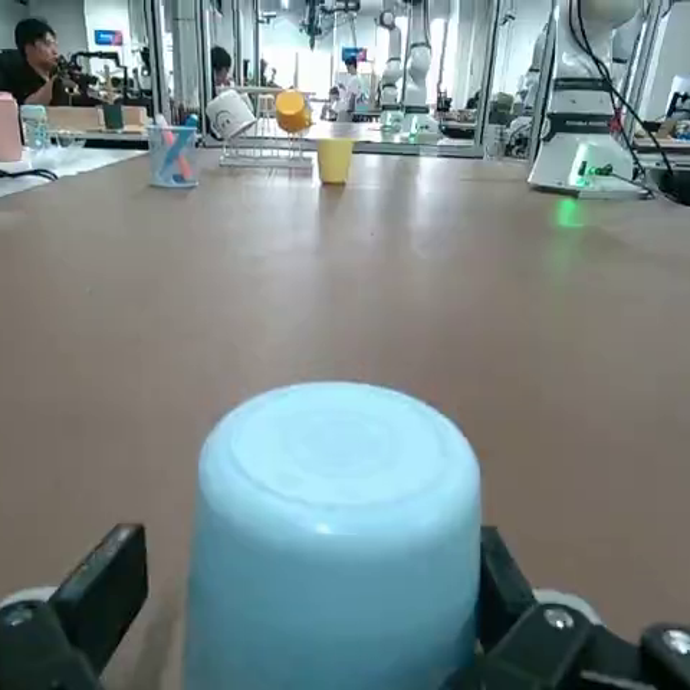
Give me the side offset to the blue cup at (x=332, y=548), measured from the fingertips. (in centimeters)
Right: 0.8 cm
